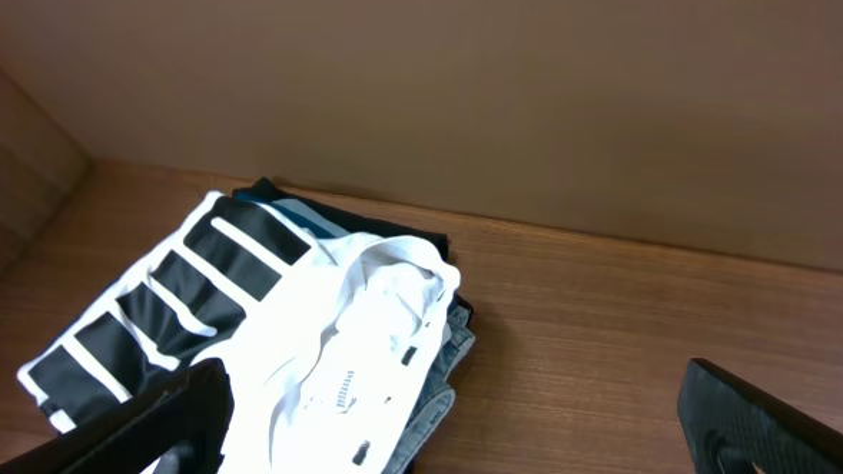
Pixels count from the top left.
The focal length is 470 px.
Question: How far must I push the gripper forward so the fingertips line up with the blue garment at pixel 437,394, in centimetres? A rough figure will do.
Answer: 17 centimetres

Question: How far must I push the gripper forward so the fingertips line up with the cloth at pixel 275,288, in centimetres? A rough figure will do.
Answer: 18 centimetres

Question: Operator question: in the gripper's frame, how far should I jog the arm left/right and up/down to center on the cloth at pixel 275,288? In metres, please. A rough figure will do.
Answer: 0.12 metres to the left and 0.10 metres down

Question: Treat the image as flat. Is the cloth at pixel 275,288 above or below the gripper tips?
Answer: above

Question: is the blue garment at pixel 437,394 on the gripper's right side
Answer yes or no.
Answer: no

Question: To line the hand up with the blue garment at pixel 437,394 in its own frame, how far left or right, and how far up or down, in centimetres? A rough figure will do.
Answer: 1 centimetre to the left; 19 centimetres down

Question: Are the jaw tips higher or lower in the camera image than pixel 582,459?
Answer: higher

